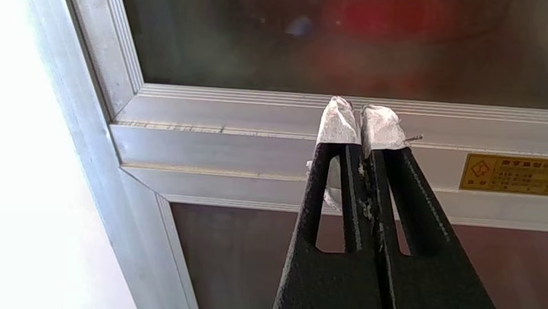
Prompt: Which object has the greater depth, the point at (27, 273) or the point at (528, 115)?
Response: point at (27, 273)

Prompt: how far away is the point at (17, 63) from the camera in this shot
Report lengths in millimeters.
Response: 599

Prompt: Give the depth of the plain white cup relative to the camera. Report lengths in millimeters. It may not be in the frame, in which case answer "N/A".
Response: N/A

